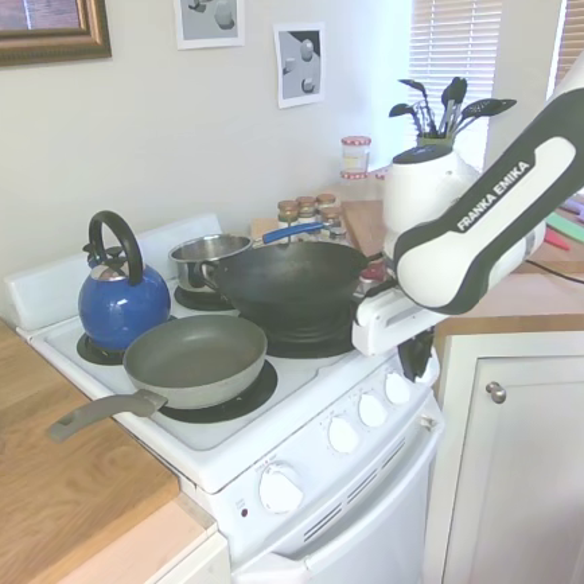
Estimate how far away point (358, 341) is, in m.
0.693
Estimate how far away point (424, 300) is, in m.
0.533
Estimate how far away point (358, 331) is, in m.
0.687
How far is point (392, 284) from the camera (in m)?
0.671
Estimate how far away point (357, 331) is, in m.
0.690
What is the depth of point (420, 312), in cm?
69.9
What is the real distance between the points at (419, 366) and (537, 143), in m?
0.424
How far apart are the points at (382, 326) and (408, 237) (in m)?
0.177
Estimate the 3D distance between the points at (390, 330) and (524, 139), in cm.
32.2
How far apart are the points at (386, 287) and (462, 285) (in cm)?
17.0
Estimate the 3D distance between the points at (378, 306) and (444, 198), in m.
0.154
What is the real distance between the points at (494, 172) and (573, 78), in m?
0.086
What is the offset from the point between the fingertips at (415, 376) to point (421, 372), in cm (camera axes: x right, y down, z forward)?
0.5, -0.9, -1.4
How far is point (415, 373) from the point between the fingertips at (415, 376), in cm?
2.5
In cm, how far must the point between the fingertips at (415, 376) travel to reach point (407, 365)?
3.0
